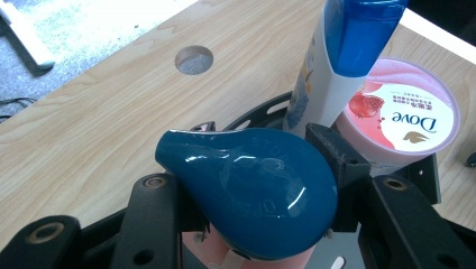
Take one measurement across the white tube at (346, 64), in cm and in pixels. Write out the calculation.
Actual span ~ 4.1 cm
Endpoints: (310, 46), (367, 76)
Span in pixels = sqrt((367 - 310)**2 + (76 - 46)**2) = 64 px
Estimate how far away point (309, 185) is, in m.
0.07
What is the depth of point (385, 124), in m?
0.19
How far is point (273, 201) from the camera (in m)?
0.07
